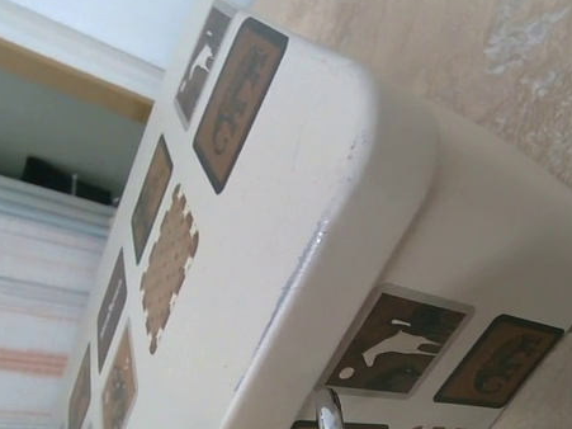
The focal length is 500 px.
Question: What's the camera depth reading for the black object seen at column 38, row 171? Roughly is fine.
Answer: 86 centimetres

